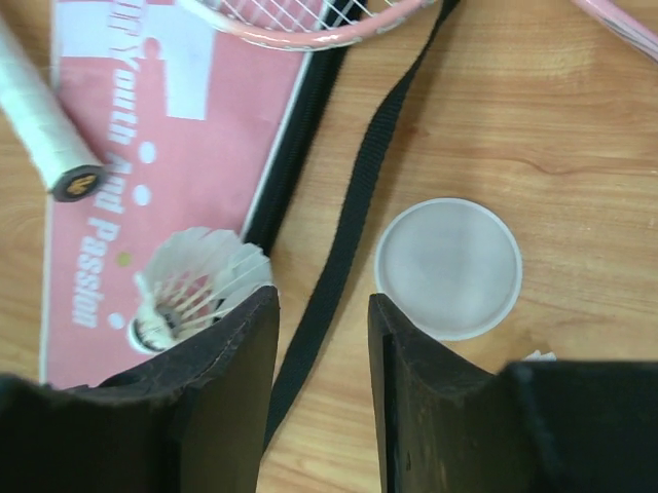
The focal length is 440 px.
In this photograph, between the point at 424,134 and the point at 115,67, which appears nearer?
the point at 424,134

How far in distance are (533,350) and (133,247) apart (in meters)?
0.21

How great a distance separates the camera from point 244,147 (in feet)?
0.72

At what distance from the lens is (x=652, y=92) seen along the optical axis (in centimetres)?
17.0

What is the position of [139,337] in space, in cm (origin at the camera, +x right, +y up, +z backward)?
(-9.6, -4.6, -22.5)

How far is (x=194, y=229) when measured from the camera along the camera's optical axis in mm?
204

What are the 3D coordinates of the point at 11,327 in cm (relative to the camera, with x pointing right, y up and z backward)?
(-22.4, -5.7, -31.5)

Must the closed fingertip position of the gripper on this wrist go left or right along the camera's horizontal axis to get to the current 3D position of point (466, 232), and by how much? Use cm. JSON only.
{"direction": "right", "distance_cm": 6.5}

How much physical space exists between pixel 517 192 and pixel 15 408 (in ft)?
0.63

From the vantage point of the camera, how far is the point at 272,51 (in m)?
0.21

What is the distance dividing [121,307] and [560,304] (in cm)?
23.2

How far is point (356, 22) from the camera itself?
0.615 feet

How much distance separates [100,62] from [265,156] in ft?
0.37

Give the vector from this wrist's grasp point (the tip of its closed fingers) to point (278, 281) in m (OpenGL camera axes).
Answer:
(-0.025, -0.002, -0.088)

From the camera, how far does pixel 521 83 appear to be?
0.19 metres

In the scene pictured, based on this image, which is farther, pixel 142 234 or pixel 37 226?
pixel 37 226

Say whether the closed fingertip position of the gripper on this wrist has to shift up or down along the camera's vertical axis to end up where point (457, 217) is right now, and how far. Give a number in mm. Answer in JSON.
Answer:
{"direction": "up", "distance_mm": 31}

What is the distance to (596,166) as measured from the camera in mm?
180

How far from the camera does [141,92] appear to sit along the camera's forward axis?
0.770 feet

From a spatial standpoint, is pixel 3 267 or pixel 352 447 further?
pixel 3 267

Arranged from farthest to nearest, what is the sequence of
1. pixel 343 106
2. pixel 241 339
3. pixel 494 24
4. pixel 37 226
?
pixel 37 226, pixel 343 106, pixel 494 24, pixel 241 339

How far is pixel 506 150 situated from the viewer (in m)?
0.19

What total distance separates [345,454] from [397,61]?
0.664ft

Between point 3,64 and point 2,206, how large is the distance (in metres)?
0.10

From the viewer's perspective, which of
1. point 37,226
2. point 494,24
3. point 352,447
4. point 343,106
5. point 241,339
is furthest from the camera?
point 37,226

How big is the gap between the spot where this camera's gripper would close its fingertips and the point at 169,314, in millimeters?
85

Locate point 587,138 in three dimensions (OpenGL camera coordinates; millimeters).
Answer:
(108, 45, -180)
